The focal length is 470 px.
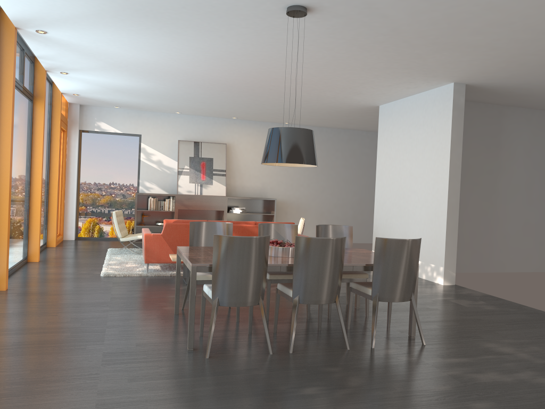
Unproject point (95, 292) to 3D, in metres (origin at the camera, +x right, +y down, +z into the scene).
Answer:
(-2.16, 1.13, 5.77)

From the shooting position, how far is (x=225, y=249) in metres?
3.75

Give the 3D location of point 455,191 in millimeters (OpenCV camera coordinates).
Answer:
(2854, -139, 7367)

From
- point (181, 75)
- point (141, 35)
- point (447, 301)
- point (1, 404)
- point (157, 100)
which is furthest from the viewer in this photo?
point (157, 100)

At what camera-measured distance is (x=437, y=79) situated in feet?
23.4

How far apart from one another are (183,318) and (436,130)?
5132 mm

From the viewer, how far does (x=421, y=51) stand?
5832 mm

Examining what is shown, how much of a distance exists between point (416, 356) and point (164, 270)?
440 centimetres

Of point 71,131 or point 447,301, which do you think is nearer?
point 447,301

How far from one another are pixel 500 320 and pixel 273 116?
7444 mm

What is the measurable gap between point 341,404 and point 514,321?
3.22 metres

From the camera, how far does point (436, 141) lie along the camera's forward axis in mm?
7650

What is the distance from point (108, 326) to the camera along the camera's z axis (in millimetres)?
4427

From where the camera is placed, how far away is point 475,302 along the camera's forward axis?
6215 mm

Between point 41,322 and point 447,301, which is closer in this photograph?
point 41,322

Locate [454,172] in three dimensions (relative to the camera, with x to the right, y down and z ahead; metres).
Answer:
(2.83, -0.43, 7.35)

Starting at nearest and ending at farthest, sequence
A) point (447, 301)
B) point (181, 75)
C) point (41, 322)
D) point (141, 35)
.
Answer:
point (41, 322)
point (141, 35)
point (447, 301)
point (181, 75)

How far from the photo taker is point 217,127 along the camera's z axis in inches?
473

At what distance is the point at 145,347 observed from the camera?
3.89 m

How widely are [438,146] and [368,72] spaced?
1.76m

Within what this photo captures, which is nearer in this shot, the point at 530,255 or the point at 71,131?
the point at 530,255

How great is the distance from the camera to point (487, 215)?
8835 mm

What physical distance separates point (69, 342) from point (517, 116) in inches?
337
